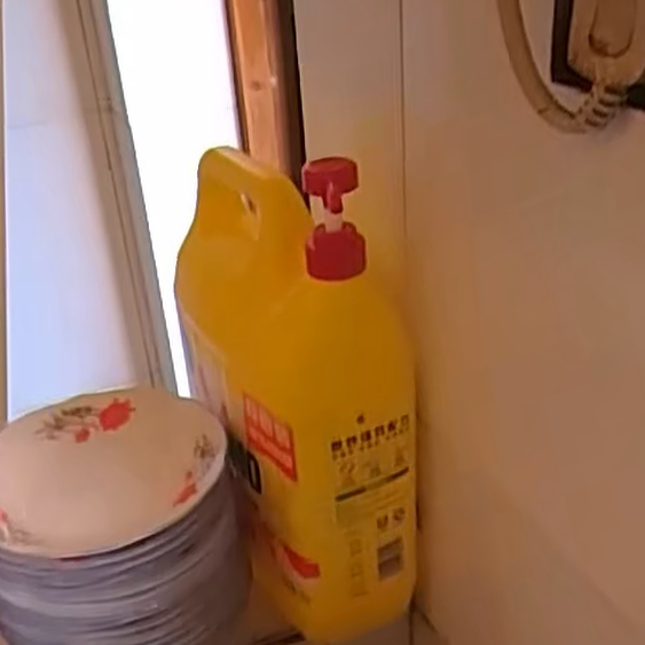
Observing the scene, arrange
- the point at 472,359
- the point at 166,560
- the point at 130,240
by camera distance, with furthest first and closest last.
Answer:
1. the point at 130,240
2. the point at 472,359
3. the point at 166,560

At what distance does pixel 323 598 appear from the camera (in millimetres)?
591

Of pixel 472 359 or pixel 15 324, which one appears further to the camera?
pixel 15 324

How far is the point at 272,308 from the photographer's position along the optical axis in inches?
23.33

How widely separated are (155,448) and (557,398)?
0.878ft

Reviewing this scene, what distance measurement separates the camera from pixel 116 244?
134.4cm

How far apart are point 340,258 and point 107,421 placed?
0.747ft

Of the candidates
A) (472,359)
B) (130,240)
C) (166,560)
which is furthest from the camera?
(130,240)

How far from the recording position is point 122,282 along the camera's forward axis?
139.2 cm

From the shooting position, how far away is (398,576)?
60.7 centimetres

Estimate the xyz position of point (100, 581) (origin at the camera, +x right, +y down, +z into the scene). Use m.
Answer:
(-0.127, 0.148, 0.500)

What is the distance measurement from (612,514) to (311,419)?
0.214 meters

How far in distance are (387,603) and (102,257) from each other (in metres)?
0.890

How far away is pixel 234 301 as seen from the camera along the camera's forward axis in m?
0.631

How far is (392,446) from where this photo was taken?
1.820 feet

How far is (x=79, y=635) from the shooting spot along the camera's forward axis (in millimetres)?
511

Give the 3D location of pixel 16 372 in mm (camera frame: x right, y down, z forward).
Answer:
(-541, 88, 1562)

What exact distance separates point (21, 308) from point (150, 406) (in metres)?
0.909

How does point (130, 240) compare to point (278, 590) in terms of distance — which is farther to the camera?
point (130, 240)

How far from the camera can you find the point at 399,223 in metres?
0.519

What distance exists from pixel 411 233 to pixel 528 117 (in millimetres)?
88

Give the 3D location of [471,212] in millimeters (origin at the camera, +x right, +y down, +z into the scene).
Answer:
(84, -62, 522)
